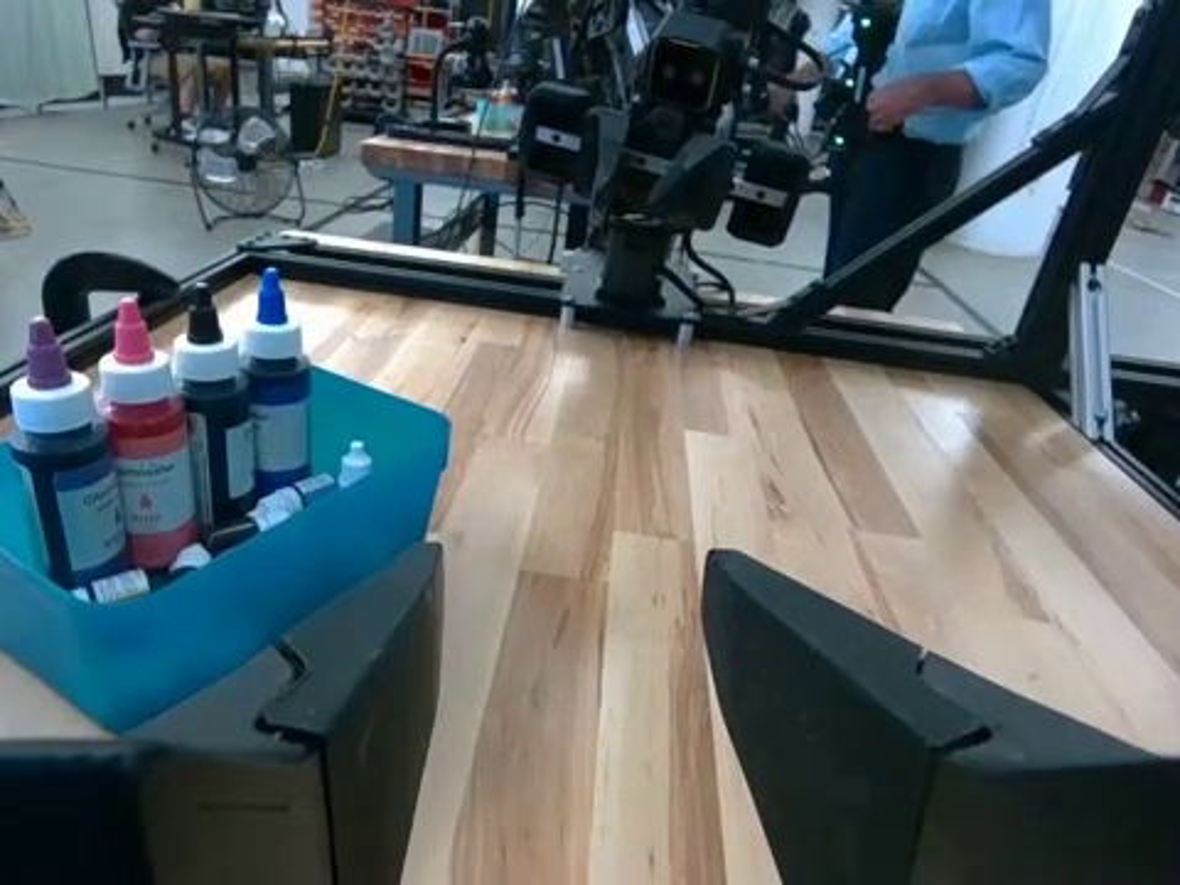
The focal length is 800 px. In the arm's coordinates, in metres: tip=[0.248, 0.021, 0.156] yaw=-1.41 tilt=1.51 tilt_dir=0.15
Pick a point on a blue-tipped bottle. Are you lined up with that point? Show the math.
Blue-tipped bottle: pixel (274, 357)
Spot straight below the gripper: below the image
Error right in the image ≈ -0.121 m
Error up in the image ≈ 0.273 m
Image right, in the arm's axes = (cos(yaw), sin(yaw)) = (cos(-1.41), sin(-1.41)) = (0.160, -0.987)
Image up, in the arm's axes = (-sin(yaw), cos(yaw)) = (0.987, 0.160)
Move = error right · image right + error up · image up = -0.121 · (0.160, -0.987) + 0.273 · (0.987, 0.160) = (0.250, 0.163) m
Target = tip + move = (0.248, 0.021) + (0.250, 0.163) = (0.498, 0.184) m
Length of the move = √(0.250² + 0.163²) = 0.298 m
Lined up (within 0.02 m)? 0.298 ≥ 0.02, so no
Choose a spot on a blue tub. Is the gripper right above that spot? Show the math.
Blue tub: pixel (126, 655)
Spot straight below the gripper: below the image
Error right in the image ≈ -0.125 m
Error up in the image ≈ 0.112 m
Image right, in the arm's axes = (cos(yaw), sin(yaw)) = (cos(-1.41), sin(-1.41)) = (0.160, -0.987)
Image up, in the arm's axes = (-sin(yaw), cos(yaw)) = (0.987, 0.160)
Move = error right · image right + error up · image up = -0.125 · (0.160, -0.987) + 0.112 · (0.987, 0.160) = (0.091, 0.141) m
Target = tip + move = (0.248, 0.021) + (0.091, 0.141) = (0.339, 0.162) m
Length of the move = √(0.091² + 0.141²) = 0.168 m
Lined up (within 0.02 m)? 0.168 ≥ 0.02, so no
